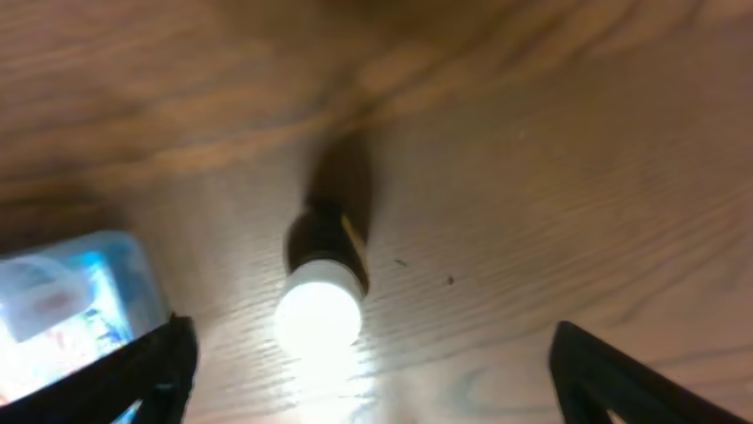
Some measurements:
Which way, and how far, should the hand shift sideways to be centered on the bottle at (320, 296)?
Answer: 1.8 centimetres to the left, roughly.
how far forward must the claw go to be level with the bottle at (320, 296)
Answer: Estimated 3.2 centimetres.
